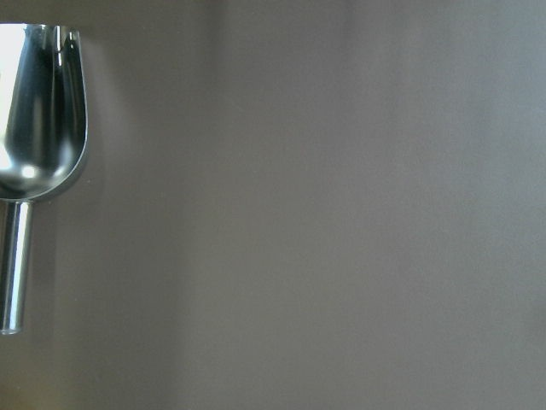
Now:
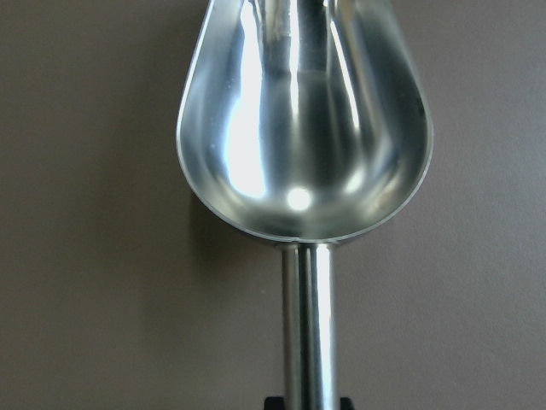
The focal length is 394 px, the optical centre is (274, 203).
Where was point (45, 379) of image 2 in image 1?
out of view
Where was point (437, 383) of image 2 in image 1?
[118, 272]
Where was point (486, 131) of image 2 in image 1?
[158, 136]
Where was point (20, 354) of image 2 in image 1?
out of view
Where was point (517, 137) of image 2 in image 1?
[176, 140]
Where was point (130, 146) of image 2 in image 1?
out of view
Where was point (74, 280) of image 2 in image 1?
out of view
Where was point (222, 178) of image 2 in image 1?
out of view
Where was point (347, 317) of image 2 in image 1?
[72, 236]
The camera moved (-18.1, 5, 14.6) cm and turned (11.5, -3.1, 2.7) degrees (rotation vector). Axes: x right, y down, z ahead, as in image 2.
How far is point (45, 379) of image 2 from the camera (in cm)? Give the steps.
Same point in image 1: out of view, so can't triangulate
Depth ≈ 17.7 cm
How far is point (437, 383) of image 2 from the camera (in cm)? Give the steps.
Same point in image 1: (118, 272)
Lens distortion: small
Without the rotation = (118, 272) rotated by (-11.5, 3.1, -2.7) degrees = (139, 363)
Shift in x = 139 - 437 = -298 px
Pixels from centre = 139 - 274 = -135 px
Depth = (focal length · move right - pixels from centre · move ahead) / shift = (394 · (-18.1) - (-135) · 14.6) / (-298) = (-7131.4 - (-1971)) / (-298) = -5160.4 / (-298) = 17.3 cm
